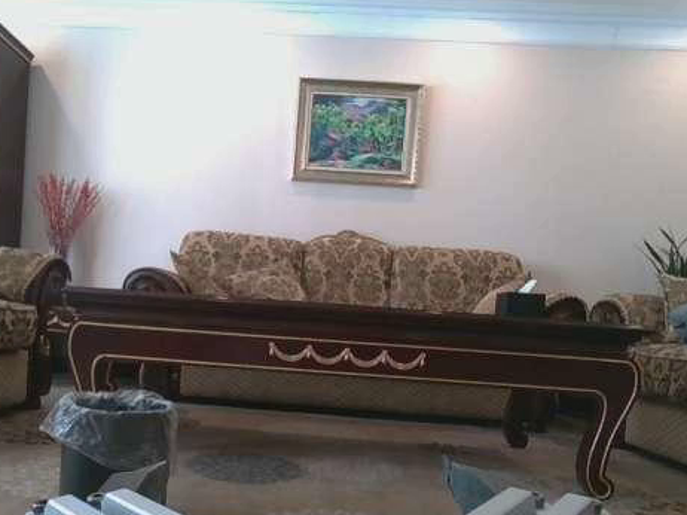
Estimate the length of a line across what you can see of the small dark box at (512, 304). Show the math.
Actual size ≈ 14.3 cm
Endpoints: (495, 303), (544, 306)
Size in pixels = √((544 - 495)² + (306 - 303)²) = 49 px
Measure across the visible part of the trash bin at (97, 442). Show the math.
Actual size ≈ 21.7 cm
Endpoints: (56, 440), (173, 447)
Size in pixels = √((173 - 56)² + (447 - 440)²) = 117 px
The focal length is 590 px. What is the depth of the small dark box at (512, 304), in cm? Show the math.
Depth = focal length · actual size / size in pixels = 590 · 14.3 / 49 = 172.2 cm
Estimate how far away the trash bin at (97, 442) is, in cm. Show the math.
Depth = focal length · actual size / size in pixels = 590 · 21.7 / 117 = 109.4 cm
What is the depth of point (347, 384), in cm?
279.7
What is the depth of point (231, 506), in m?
1.40
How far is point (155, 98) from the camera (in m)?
3.77
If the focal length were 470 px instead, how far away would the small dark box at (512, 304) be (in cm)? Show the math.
Depth = focal length · actual size / size in pixels = 470 · 14.3 / 49 = 137.2 cm
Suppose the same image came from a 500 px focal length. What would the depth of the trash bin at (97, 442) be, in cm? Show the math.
Depth = focal length · actual size / size in pixels = 500 · 21.7 / 117 = 92.7 cm
